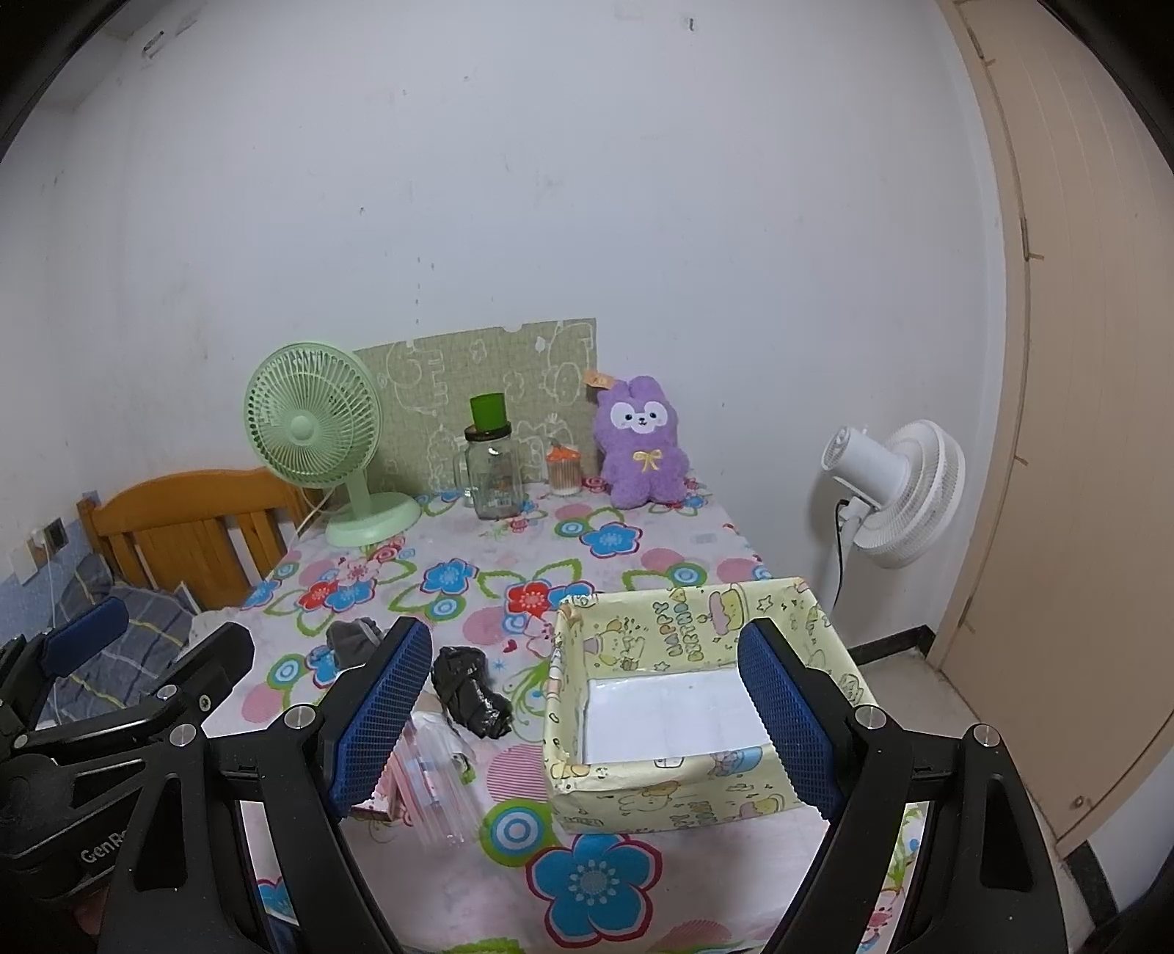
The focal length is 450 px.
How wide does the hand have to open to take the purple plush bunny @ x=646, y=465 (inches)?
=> 4.7 in
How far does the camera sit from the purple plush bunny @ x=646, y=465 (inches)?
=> 26.6 in
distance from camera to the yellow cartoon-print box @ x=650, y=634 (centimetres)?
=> 34.3 cm
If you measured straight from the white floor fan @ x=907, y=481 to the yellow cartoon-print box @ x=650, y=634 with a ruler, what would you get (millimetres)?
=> 619 mm
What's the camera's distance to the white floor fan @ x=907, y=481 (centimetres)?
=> 65.0 cm
